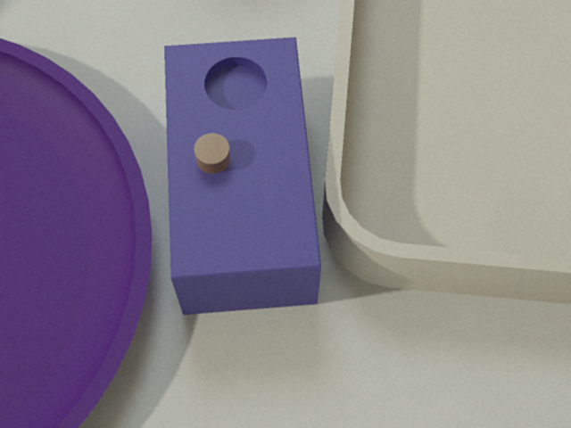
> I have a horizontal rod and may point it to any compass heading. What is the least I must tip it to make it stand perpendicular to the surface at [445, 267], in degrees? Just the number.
0
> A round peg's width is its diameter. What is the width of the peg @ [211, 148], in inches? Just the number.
0.4
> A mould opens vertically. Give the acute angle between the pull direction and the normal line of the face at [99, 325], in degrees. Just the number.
23
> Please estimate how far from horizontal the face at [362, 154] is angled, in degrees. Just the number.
0
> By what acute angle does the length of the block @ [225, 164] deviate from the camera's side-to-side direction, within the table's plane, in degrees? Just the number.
85
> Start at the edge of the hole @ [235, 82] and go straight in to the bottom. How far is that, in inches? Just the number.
0.2
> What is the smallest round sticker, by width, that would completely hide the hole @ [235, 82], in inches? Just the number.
0.8
